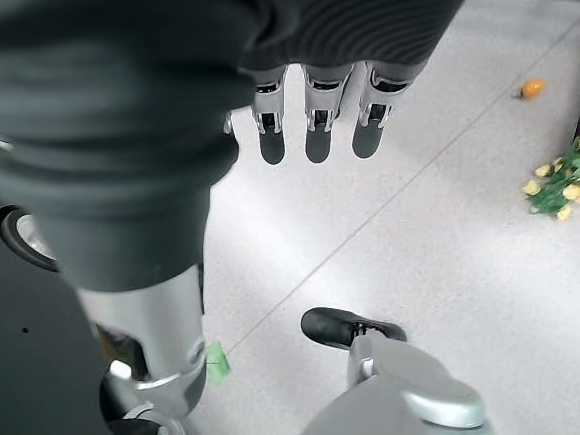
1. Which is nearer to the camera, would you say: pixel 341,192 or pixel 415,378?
Looks like pixel 415,378.
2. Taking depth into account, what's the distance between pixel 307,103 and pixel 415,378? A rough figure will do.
I get 25 centimeters.
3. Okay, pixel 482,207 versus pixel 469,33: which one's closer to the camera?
The closer one is pixel 482,207.
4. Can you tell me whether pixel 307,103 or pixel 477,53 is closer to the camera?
Pixel 307,103 is nearer the lens.
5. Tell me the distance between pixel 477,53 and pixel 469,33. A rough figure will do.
The distance is about 5 centimeters.
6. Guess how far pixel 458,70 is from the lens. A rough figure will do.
The camera is 68 centimeters from pixel 458,70.
